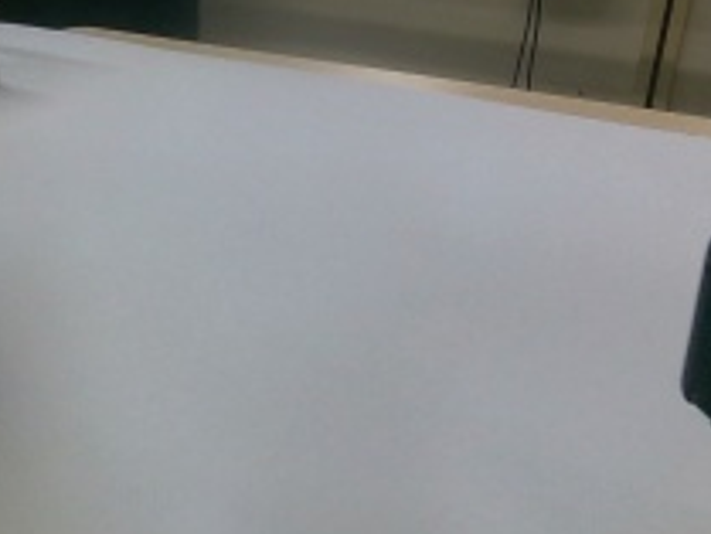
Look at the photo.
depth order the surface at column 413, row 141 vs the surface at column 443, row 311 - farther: surface at column 413, row 141
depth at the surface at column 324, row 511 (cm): 18.9
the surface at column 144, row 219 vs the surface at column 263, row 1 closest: surface at column 144, row 219
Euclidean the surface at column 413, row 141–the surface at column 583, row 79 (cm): 118.2
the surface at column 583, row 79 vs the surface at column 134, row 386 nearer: surface at column 134, row 386
